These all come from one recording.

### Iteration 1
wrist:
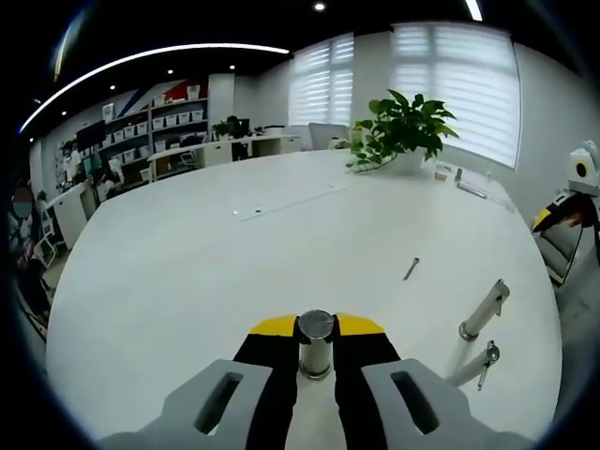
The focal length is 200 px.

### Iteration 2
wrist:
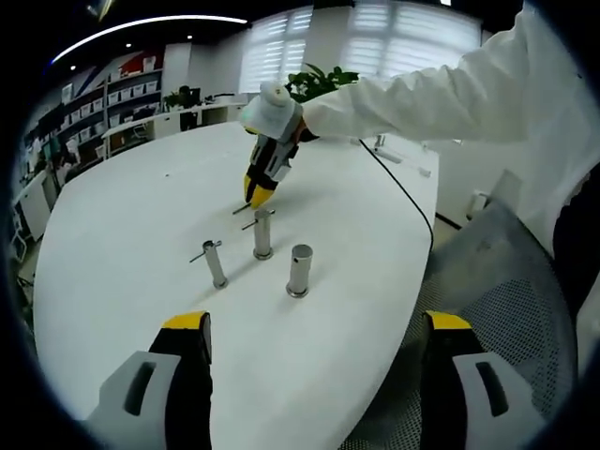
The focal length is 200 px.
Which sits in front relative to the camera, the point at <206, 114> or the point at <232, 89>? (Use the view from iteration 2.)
the point at <206, 114>

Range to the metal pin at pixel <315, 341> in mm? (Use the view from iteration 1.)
97 mm

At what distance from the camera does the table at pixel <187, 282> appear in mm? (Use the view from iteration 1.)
198 mm

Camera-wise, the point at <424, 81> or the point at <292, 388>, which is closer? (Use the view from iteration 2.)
the point at <292, 388>

